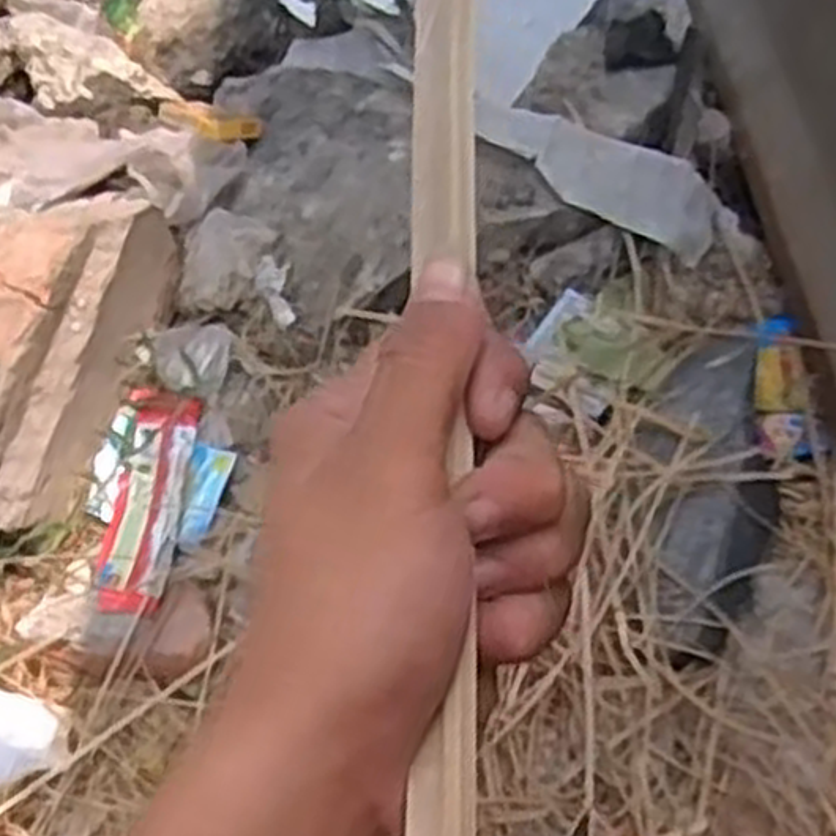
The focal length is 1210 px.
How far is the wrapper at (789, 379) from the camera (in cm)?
100.1
